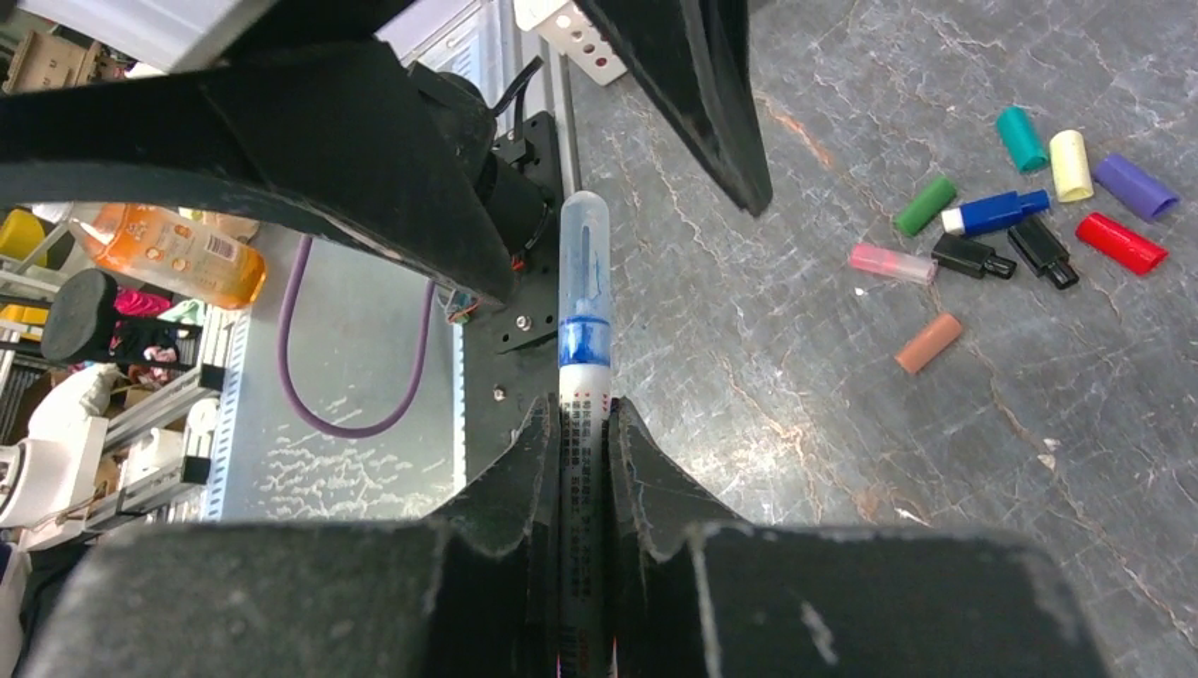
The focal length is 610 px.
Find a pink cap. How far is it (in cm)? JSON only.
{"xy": [875, 260], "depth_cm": 30.4}
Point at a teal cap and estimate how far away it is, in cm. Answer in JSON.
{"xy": [1016, 130], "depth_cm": 28.3}
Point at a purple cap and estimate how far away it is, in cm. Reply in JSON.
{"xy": [1125, 180], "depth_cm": 25.4}
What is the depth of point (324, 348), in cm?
59.5
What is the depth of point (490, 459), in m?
0.422
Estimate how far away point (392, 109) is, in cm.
15.7
